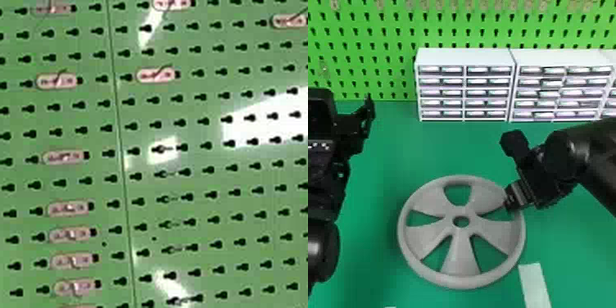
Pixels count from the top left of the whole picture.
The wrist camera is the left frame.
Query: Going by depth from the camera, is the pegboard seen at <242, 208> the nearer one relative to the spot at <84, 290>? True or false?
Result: false
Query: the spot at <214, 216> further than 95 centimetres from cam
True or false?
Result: false
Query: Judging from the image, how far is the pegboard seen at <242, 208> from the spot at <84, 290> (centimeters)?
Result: 35.3
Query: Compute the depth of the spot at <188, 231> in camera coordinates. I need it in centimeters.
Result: 72.4
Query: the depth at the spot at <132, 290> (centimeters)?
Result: 68.4
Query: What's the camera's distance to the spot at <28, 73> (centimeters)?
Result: 66.5
